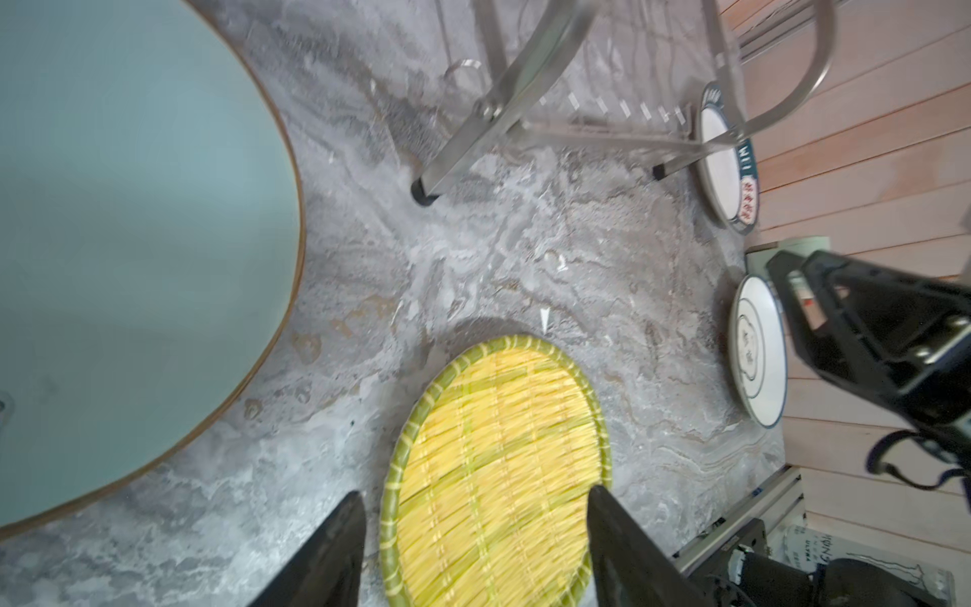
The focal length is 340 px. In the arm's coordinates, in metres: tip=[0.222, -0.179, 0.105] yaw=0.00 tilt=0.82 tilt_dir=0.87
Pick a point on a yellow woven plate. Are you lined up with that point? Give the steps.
Yellow woven plate: pixel (500, 458)
Spot straight below the gripper: (359, 439)
Error right in the image ≈ 0.089 m
Error up in the image ≈ -0.021 m
Image right, in the arm's axes = (cos(yaw), sin(yaw)) = (cos(0.00), sin(0.00)) = (1.000, 0.000)
Image up, in the arm's axes = (-sin(yaw), cos(yaw)) = (0.000, 1.000)
Move = error right * image right + error up * image up = 0.089 * (1.000, 0.000) + (-0.021) * (0.000, 1.000) = (0.089, -0.021) m
Target = tip + move = (0.222, -0.179) + (0.089, -0.021) = (0.311, -0.200) m
Length of the move = sqrt(0.089^2 + (-0.021)^2) = 0.091 m
Lined up (within 0.02 m)? 0.091 >= 0.02, so no
